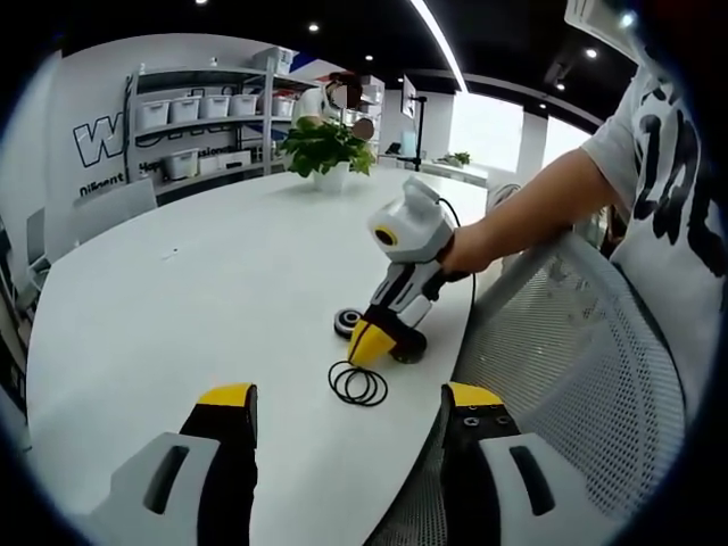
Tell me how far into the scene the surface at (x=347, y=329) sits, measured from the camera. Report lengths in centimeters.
27.8
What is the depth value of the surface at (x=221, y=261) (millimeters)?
418
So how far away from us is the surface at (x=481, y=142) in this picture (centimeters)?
412.8
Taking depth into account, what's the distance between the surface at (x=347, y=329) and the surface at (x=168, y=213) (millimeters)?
880
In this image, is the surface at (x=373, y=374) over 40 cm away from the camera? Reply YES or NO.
NO.
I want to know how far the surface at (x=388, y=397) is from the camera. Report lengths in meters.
0.222
